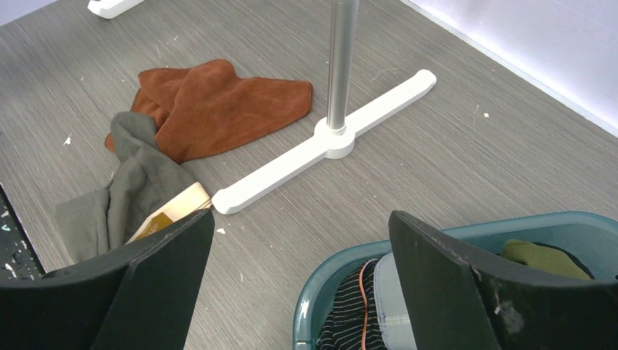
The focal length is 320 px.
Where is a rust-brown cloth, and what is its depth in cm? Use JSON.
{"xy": [213, 109], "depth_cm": 43.2}
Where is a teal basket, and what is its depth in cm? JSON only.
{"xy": [578, 231], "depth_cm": 32.1}
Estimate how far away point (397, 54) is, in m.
0.533
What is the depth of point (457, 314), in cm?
8.4
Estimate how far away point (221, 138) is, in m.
0.441
